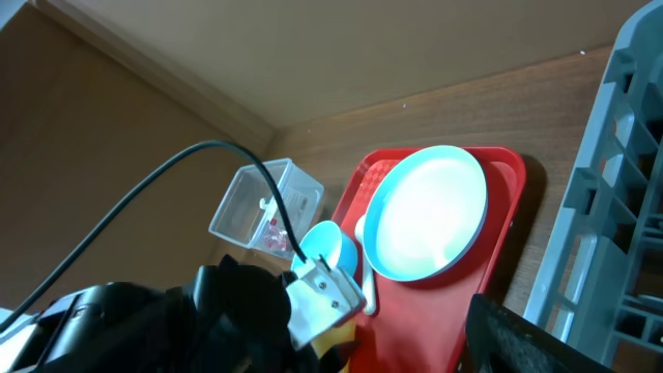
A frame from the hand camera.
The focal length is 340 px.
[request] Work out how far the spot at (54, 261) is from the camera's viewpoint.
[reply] Depth: 84.5 centimetres.
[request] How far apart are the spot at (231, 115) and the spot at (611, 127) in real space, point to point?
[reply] They're about 95.8 centimetres apart.
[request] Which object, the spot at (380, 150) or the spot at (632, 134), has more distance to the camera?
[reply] The spot at (380, 150) is farther.
